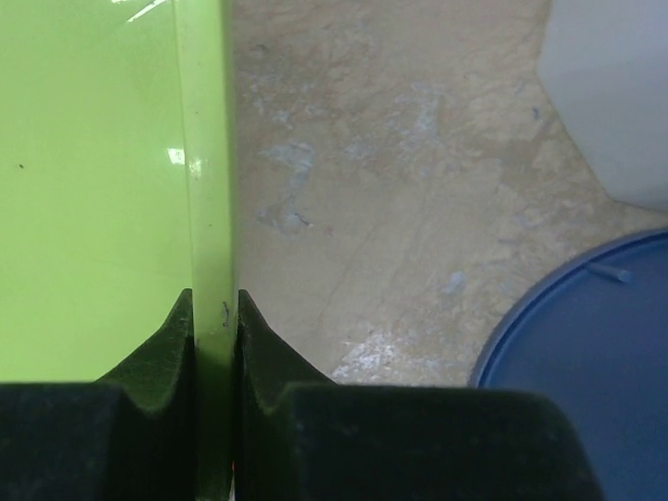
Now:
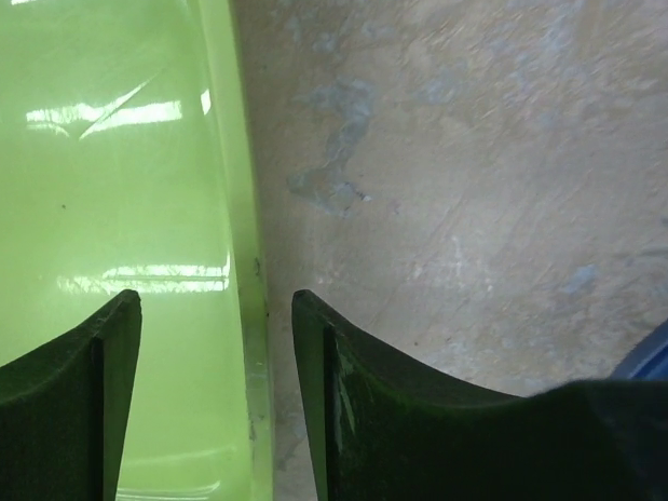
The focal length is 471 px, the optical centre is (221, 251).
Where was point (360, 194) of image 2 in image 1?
[306, 222]
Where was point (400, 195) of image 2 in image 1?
[333, 223]
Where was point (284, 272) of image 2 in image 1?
[250, 281]
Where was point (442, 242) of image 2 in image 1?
[363, 257]
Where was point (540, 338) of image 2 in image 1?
[433, 327]
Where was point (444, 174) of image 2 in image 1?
[362, 208]
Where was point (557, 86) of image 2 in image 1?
[428, 152]
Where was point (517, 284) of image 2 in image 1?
[415, 287]
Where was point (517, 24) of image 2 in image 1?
[401, 112]
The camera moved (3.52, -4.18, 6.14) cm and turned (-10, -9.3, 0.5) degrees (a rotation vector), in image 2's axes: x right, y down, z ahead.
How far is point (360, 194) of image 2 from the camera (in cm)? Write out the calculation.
Match in image 1: (306, 222)
Lens distortion: small
Without the rotation = (306, 222) rotated by (10, 9.3, -0.5) degrees = (391, 133)
Shift in y = 133 − 194 = -61 px
Pixels from centre = 133 − 251 = -118 px
Depth = (focal length × move down − pixels from centre × move ahead) / shift = (471 × (-4.18) − (-118) × 6.14) / (-61) = (-1968.78 − (-724.52)) / (-61) = -1244.26 / (-61) = 20.4 cm
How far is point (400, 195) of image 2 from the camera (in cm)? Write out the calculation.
Match in image 1: (333, 223)
Lens distortion: small
Without the rotation = (333, 223) rotated by (10, 9.3, -0.5) degrees = (422, 133)
Shift in y = 133 − 195 = -62 px
Pixels from centre = 133 − 251 = -118 px
Depth = (focal length × move down − pixels from centre × move ahead) / shift = (471 × (-4.18) − (-118) × 6.14) / (-62) = (-1968.78 − (-724.52)) / (-62) = -1244.26 / (-62) = 20.1 cm
